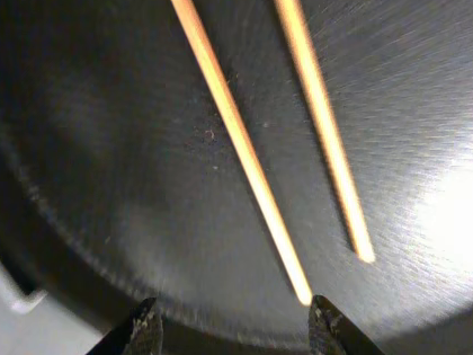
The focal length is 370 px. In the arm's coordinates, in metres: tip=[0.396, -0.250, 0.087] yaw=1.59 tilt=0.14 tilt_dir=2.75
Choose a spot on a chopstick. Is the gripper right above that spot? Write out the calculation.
Chopstick: at (258, 189)
Where the gripper would land: (226, 196)
Error right in the picture ~ 0.015 m
Error up in the picture ~ 0.004 m
Picture right, in the arm's axes = (cos(yaw), sin(yaw)) = (cos(1.59), sin(1.59)) = (-0.019, 1.000)
Picture up, in the arm's axes = (-sin(yaw), cos(yaw)) = (-1.000, -0.019)
Move = error right * picture right + error up * picture up = 0.015 * (-0.019, 1.000) + 0.004 * (-1.000, -0.019) = (-0.004, 0.015) m
Goal = tip + move = (0.396, -0.250) + (-0.004, 0.015) = (0.392, -0.235) m
Distance to move = sqrt((-0.004)**2 + 0.015**2) = 0.016 m
Lined up (within 0.02 m)? 0.016 < 0.02, so yes
